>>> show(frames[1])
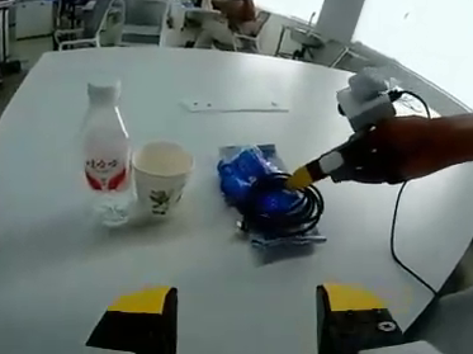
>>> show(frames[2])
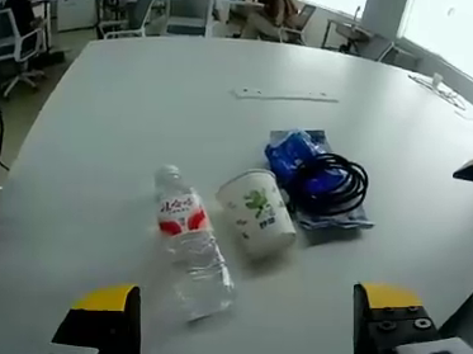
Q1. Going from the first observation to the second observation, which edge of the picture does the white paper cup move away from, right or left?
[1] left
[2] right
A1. [1]

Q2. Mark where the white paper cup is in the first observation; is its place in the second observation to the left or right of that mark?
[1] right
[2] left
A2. [1]

